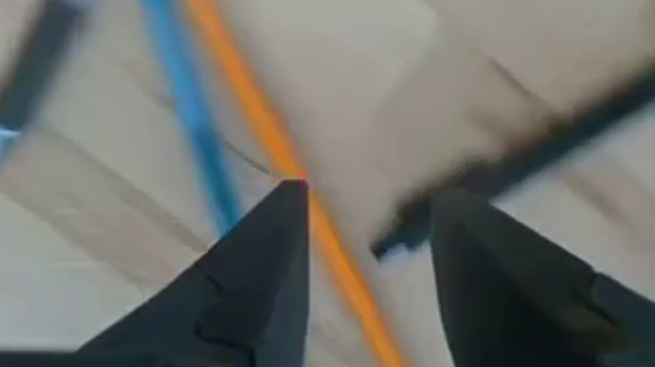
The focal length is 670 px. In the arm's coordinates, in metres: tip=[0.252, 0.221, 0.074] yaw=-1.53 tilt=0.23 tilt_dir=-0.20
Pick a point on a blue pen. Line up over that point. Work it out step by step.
Blue pen: at (188, 111)
Where the gripper would land: (323, 121)
Gap right in the image ≈ -0.040 m
Gap up in the image ≈ 0.005 m
Image right, in the arm's axes = (cos(yaw), sin(yaw)) = (cos(-1.53), sin(-1.53)) = (0.041, -0.999)
Image up, in the arm's axes = (-sin(yaw), cos(yaw)) = (0.999, 0.041)
Move = gap right · image right + gap up · image up = -0.040 · (0.041, -0.999) + 0.005 · (0.999, 0.041) = (0.003, 0.040) m
Goal = tip + move = (0.252, 0.221) + (0.003, 0.040) = (0.255, 0.261) m
Length of the move = √(0.003² + 0.040²) = 0.040 m
Lined up before the move (within 0.02 m)? 0.040 ≥ 0.02, so no
